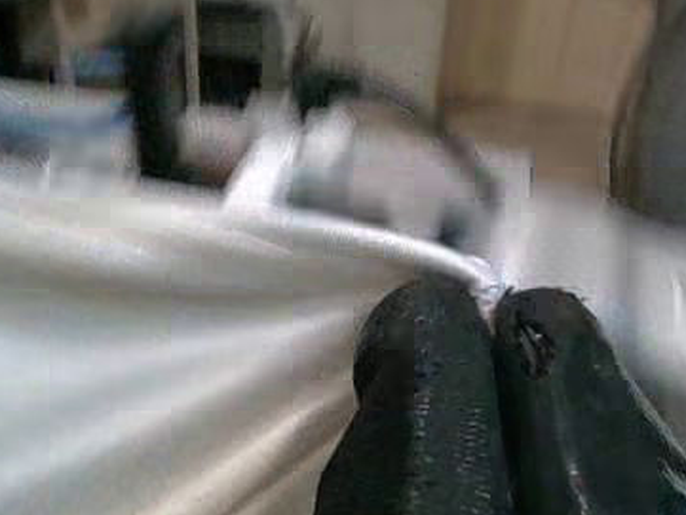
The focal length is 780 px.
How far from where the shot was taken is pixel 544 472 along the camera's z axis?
2.40 inches

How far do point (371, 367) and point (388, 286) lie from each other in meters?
0.025

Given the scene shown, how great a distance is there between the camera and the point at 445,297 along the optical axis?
0.086m

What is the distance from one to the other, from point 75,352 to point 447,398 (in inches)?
2.41

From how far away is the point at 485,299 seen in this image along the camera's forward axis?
9.9 centimetres

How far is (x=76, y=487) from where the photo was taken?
0.337 ft

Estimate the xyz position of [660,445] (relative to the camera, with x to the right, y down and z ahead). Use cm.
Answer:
(2.7, 1.6, 6.3)

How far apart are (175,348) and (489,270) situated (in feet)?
0.147

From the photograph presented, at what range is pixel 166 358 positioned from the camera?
107 mm

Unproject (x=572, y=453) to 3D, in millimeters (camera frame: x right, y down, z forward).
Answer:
(18, 16, 61)

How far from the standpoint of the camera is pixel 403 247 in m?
0.101

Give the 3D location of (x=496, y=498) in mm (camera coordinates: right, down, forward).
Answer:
(12, 19, 60)

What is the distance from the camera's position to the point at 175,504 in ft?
0.332

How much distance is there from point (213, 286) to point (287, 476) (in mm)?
27

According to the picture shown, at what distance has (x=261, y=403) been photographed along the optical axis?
4.09 inches

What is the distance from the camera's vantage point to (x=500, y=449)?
65 mm
